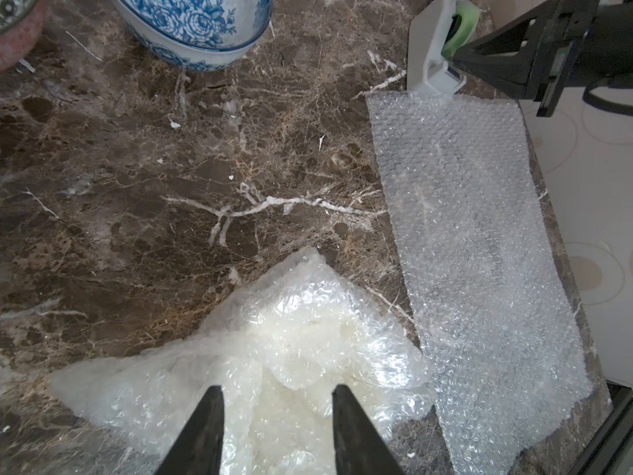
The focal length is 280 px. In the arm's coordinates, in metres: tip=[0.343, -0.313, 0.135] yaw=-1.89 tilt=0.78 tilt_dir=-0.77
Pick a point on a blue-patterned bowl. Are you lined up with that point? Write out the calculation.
Blue-patterned bowl: pixel (200, 35)
Going straight down, the gripper lands at: (239, 373)
Gap right in the image ≈ -0.024 m
Gap up in the image ≈ 0.235 m
Image right, in the arm's axes = (cos(yaw), sin(yaw)) = (cos(-1.89), sin(-1.89)) = (-0.314, -0.949)
Image up, in the arm's axes = (-sin(yaw), cos(yaw)) = (0.949, -0.314)
Move = gap right · image right + gap up · image up = -0.024 · (-0.314, -0.949) + 0.235 · (0.949, -0.314) = (0.231, -0.051) m
Target = tip + move = (0.343, -0.313) + (0.231, -0.051) = (0.574, -0.364) m
Distance to move = √(0.231² + (-0.051)²) = 0.237 m
Lined up (within 0.02 m)? 0.237 ≥ 0.02, so no
